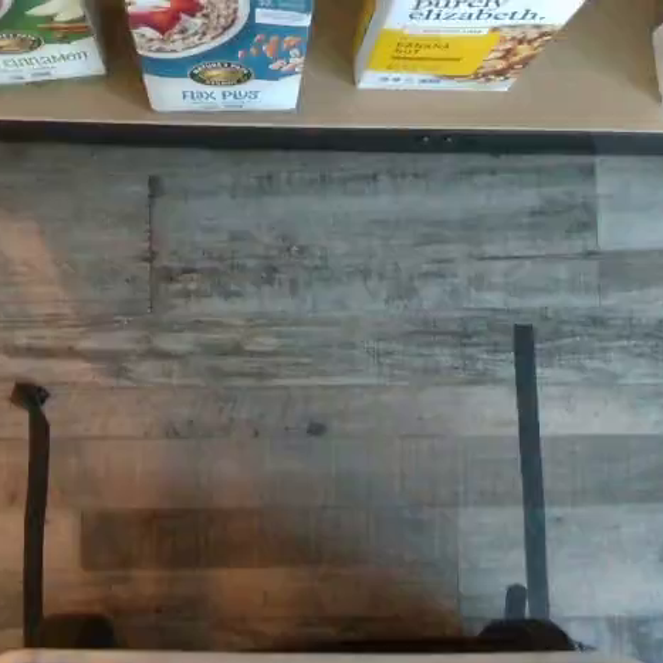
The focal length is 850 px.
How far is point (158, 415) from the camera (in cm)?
80.5
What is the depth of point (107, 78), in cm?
73.9
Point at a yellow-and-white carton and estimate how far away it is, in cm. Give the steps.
Position in the image: (415, 43)
Opposite edges: (357, 45), (545, 45)
Span in the image = 545 − 357 = 188 px
Actual span ≈ 14.3 cm
Distance = focal length × actual span / span in the image = 850 × 14.3 / 188 = 64.7 cm
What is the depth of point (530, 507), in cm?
79.7
